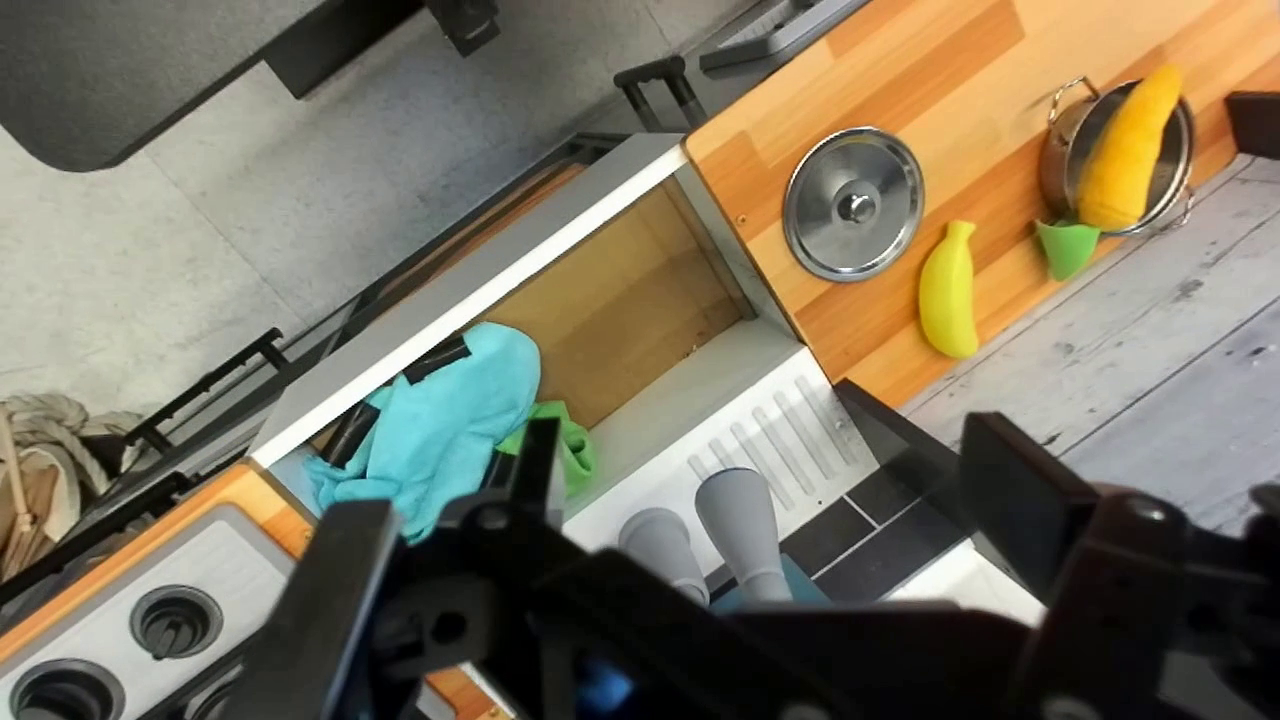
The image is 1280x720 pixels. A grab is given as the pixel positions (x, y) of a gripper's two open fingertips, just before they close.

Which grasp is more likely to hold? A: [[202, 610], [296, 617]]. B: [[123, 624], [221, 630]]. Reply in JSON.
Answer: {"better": "B", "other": "misses"}

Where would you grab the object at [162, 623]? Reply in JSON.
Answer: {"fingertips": [[106, 625], [236, 631]]}

